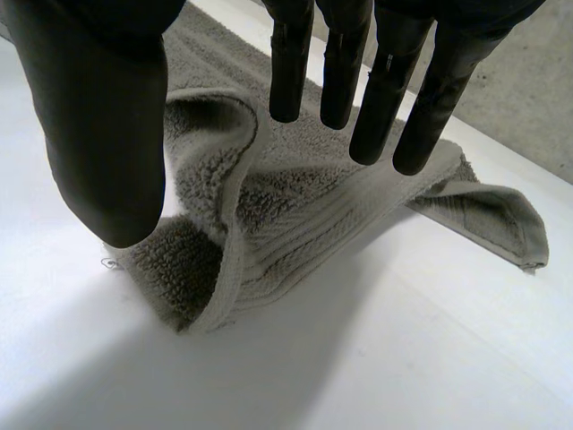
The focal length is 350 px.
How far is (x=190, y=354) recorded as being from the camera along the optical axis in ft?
0.415

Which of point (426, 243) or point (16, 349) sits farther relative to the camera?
point (426, 243)

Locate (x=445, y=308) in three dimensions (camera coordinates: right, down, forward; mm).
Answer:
(91, 54, 198)

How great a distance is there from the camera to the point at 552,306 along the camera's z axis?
244 mm

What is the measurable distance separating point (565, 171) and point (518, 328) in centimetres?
51.9

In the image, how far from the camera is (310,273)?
175mm

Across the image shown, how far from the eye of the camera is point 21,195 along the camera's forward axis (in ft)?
0.497

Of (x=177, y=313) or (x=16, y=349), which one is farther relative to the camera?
(x=177, y=313)

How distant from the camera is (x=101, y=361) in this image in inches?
4.51

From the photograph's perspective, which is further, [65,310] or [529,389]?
[529,389]

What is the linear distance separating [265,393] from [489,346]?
0.134m

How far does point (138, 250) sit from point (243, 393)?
0.230 feet

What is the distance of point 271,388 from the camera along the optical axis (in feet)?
0.418

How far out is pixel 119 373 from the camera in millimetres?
114

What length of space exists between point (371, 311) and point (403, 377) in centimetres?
3.3

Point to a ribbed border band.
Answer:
(295, 255)

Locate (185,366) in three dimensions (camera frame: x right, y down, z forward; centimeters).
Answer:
(-3.4, 5.4, 12.3)

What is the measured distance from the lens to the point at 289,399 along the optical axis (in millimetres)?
126
